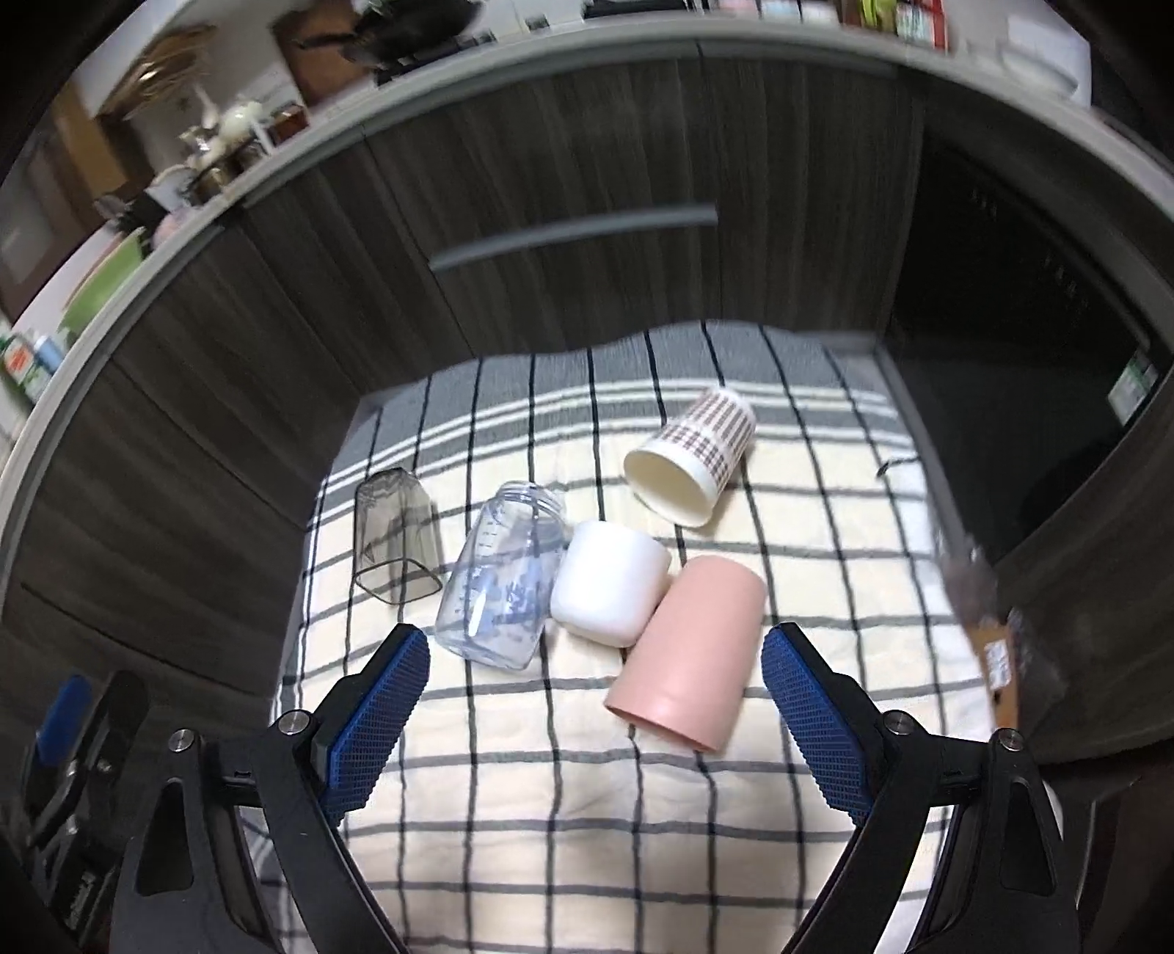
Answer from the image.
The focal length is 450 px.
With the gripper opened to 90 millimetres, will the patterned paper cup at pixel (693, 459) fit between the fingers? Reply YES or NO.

YES

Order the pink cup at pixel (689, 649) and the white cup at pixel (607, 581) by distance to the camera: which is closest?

pink cup

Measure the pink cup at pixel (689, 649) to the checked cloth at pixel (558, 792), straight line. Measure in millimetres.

139

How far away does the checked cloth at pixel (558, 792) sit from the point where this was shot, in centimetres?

25.7

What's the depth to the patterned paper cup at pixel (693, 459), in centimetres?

29.2

